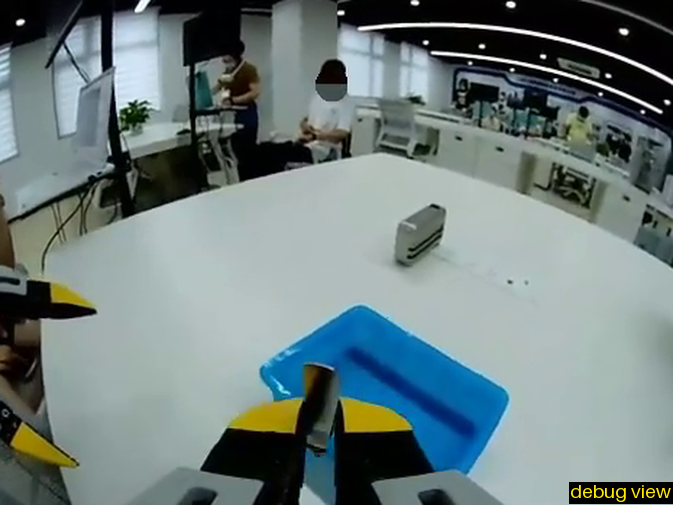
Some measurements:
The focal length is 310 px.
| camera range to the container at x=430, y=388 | 0.247 m |
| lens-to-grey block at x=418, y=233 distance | 0.429 m |
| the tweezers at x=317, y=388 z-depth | 0.088 m |
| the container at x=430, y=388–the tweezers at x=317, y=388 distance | 0.200 m |
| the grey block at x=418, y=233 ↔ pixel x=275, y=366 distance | 0.288 m |
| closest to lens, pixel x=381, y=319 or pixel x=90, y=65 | pixel x=381, y=319 |
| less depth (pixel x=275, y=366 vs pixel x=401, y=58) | pixel x=275, y=366 |
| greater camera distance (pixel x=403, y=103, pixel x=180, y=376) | pixel x=403, y=103 |
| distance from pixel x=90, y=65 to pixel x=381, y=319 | 4.516 m |
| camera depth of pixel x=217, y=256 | 0.452 m |
